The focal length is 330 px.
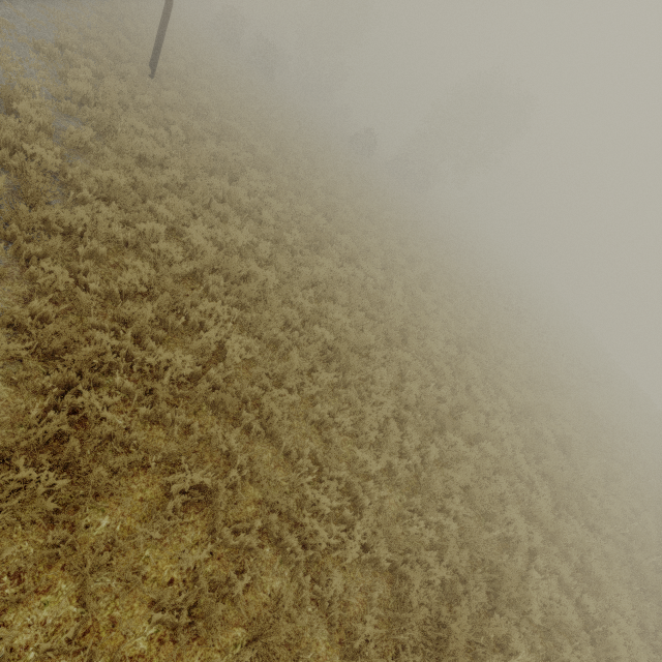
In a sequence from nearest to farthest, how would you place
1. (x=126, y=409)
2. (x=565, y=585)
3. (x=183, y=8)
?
1. (x=126, y=409)
2. (x=565, y=585)
3. (x=183, y=8)

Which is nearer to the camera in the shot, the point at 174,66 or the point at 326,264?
the point at 326,264

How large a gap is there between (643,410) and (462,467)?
2727 centimetres

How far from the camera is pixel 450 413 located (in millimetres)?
9742

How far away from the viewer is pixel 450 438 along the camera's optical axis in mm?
8039

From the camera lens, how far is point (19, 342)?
14.2 ft

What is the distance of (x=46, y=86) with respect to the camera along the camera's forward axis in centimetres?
915

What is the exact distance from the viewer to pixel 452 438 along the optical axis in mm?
7887

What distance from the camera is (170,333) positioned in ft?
19.7

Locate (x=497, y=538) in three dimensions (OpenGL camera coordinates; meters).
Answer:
(3.61, -4.52, -7.21)

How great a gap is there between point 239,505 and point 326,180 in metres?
18.1

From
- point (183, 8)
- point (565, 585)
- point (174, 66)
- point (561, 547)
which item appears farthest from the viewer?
point (183, 8)

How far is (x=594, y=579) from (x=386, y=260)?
1268 cm

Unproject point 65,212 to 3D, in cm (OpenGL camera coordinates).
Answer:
(-485, 217, -605)

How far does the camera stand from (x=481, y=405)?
10.5 meters

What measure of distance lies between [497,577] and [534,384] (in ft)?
34.3

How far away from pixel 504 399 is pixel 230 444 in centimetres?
963

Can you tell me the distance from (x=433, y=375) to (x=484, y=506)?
4029 millimetres

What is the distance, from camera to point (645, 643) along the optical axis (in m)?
6.79

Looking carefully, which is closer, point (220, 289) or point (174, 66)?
point (220, 289)

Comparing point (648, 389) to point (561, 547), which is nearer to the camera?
point (561, 547)
